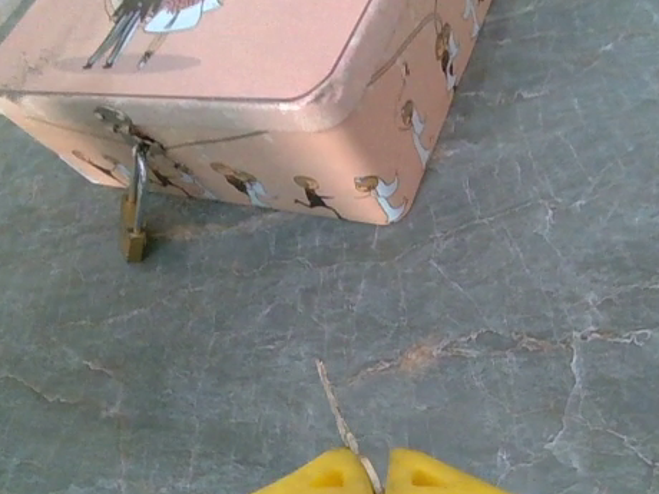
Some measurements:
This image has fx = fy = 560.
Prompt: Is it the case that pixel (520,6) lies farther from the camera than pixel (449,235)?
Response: Yep

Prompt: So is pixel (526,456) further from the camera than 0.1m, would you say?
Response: Yep

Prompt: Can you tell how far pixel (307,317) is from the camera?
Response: Roughly 0.260m from the viewpoint.

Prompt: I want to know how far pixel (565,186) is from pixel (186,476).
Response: About 0.207m, straight-line.

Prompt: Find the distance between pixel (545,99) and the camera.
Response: Roughly 0.263m from the viewpoint.

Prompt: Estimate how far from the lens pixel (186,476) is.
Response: It's 0.246m away.

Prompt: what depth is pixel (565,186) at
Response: It's roughly 0.235m from the lens.

